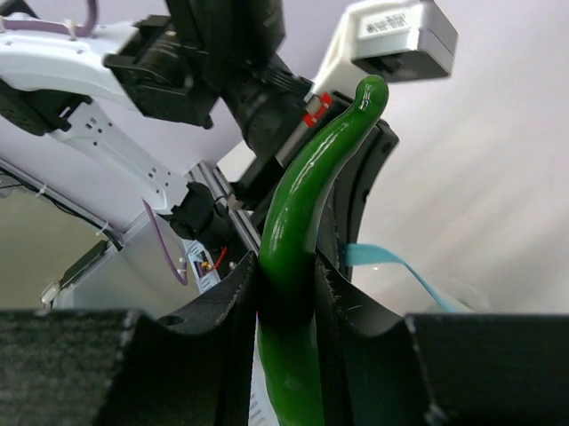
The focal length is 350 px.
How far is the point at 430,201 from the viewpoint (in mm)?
495

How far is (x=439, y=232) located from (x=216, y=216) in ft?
1.243

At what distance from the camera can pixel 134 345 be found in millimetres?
36

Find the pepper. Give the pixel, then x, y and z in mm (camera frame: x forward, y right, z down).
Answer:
(302, 222), at (135, 7, 4)

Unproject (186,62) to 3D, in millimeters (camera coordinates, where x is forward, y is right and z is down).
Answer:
(253, -72, -109)

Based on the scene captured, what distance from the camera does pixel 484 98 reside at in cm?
54.3

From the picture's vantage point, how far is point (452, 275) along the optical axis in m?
0.425

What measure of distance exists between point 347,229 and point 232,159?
0.672 metres

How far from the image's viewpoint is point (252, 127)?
24.2 cm

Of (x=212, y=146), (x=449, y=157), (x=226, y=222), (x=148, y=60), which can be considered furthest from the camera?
(x=212, y=146)

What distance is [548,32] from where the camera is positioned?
1.815 feet

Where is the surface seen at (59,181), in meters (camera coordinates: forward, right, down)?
(0.802, -0.525, -0.070)

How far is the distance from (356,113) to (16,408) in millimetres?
136

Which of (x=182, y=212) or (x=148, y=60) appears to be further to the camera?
(x=182, y=212)

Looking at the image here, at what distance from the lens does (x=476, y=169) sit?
19.03 inches

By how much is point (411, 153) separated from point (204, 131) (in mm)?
522

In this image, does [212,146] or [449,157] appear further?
[212,146]

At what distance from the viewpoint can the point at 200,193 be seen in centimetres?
59.9
